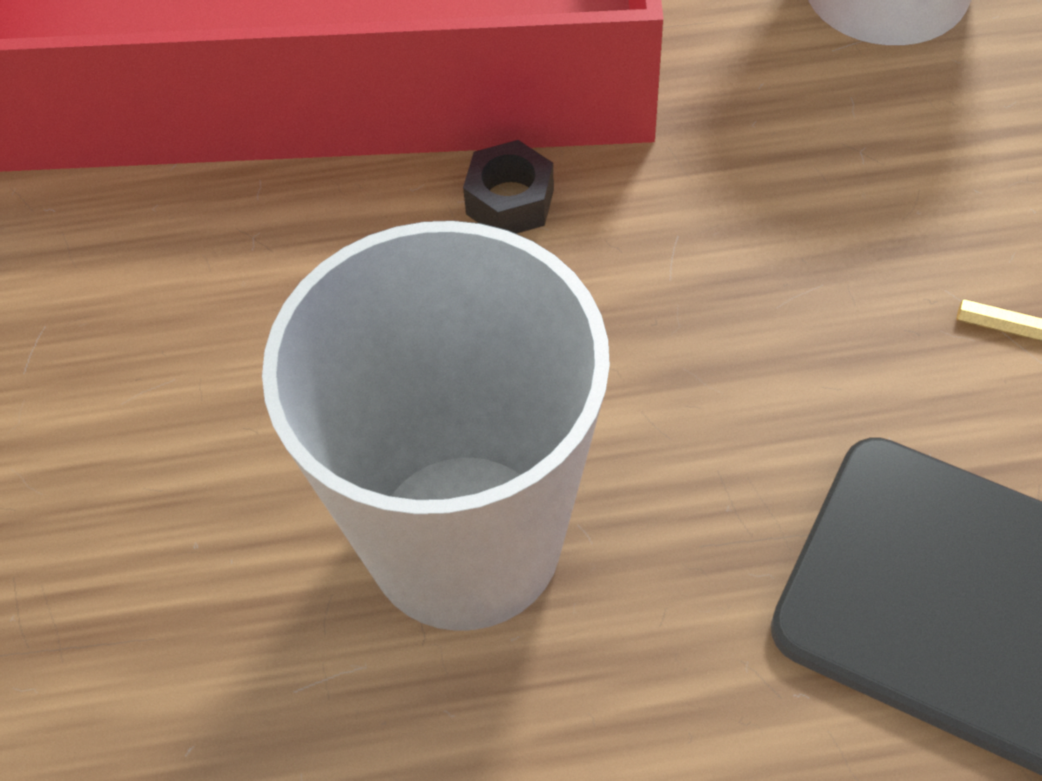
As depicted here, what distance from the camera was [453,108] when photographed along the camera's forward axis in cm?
44.2

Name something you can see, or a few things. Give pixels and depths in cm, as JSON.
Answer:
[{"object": "cup", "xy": [443, 410], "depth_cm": 37.7}]

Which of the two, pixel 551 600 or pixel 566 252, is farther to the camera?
pixel 566 252

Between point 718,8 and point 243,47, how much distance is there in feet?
0.56

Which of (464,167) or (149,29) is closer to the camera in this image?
(464,167)

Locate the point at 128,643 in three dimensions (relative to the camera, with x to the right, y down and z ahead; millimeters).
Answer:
(-105, 67, 373)

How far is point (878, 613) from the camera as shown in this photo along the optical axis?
361mm

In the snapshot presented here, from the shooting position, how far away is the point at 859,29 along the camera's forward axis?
47.4 cm

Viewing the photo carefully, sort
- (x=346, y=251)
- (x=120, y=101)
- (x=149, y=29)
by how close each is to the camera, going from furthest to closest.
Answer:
(x=149, y=29) > (x=120, y=101) > (x=346, y=251)

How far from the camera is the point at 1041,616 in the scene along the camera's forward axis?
359mm

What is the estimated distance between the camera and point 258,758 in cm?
35.6

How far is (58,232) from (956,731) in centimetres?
30.6

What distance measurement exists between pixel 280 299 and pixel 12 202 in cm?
10.0

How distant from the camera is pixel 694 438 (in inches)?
15.74

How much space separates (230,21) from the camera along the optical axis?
1.609 feet

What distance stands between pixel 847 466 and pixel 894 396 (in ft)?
0.11

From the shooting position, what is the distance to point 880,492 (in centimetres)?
38.0

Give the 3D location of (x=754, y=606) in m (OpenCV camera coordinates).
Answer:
(0.062, 0.057, 0.372)
